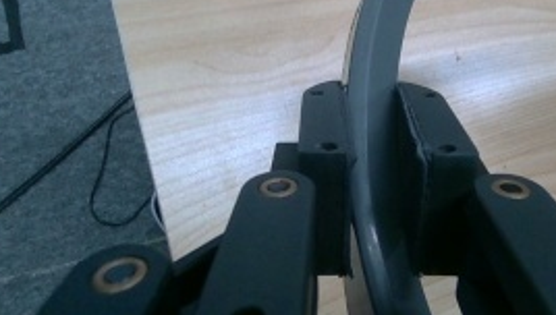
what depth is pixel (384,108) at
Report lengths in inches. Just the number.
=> 3.9
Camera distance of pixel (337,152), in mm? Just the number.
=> 79
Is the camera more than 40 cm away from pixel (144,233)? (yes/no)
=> yes
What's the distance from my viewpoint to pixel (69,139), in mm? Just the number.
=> 846
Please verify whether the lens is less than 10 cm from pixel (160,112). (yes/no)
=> no
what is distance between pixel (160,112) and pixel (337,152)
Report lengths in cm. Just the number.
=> 16.6
